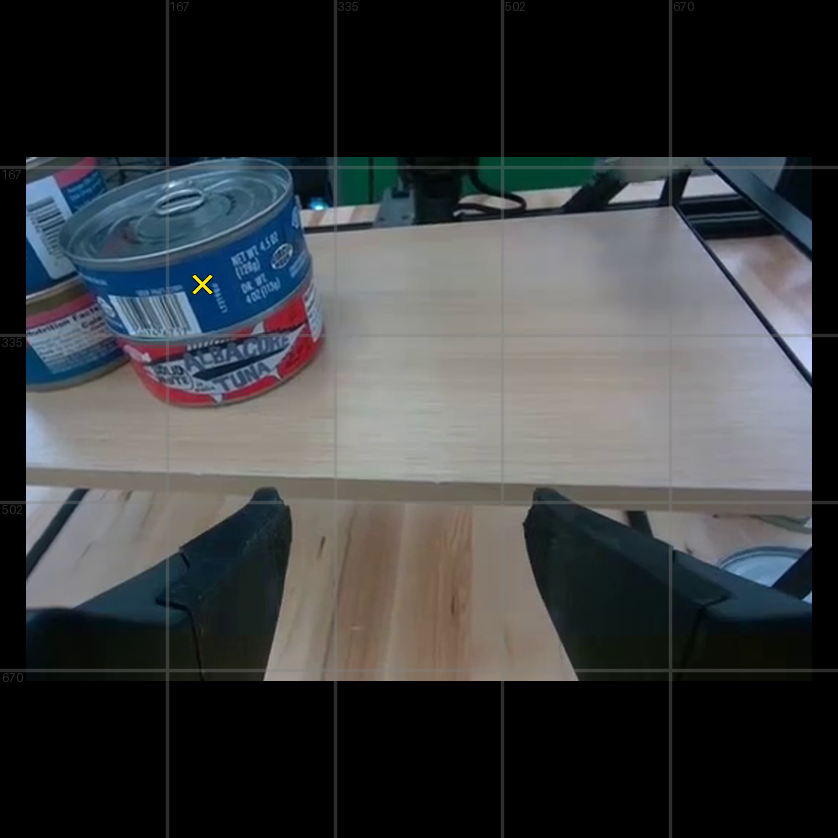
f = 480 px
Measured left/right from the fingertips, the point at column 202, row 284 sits 6.1 cm to the left.
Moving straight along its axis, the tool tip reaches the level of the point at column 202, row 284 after 6.3 cm.
